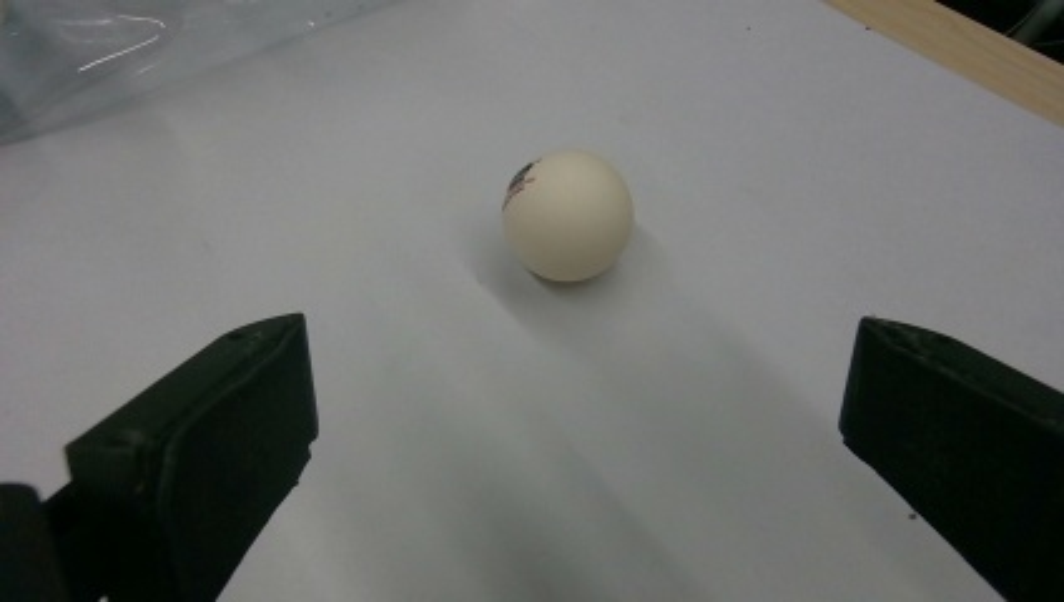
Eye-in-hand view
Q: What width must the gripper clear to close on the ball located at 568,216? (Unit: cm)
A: 3.8 centimeters
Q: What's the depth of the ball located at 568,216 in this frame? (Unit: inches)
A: 5.9 inches
